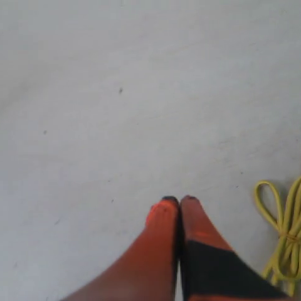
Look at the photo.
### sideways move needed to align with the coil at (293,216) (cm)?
right by 9.9

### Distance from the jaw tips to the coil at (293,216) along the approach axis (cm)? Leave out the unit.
12.9

